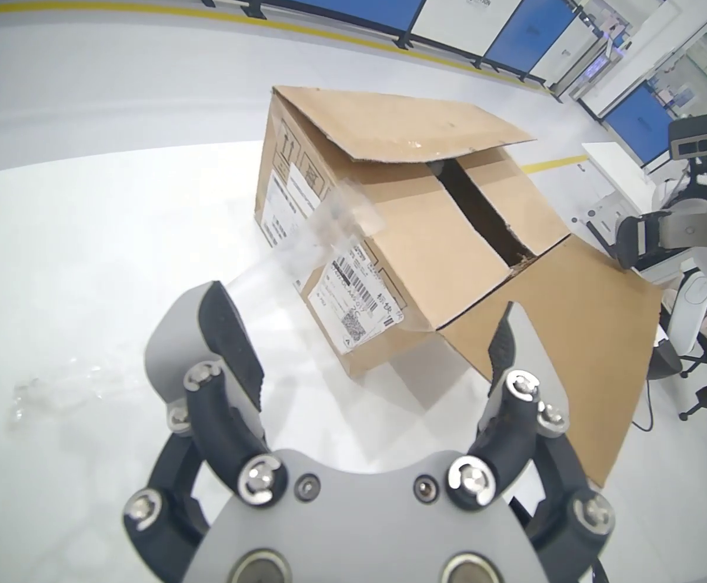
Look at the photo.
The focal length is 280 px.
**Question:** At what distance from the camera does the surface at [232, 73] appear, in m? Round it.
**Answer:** 1.41 metres

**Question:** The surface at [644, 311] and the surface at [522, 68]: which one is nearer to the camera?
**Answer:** the surface at [644, 311]

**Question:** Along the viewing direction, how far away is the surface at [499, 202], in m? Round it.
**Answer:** 0.30 metres

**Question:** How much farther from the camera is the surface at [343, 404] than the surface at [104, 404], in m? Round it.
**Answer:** 0.08 metres

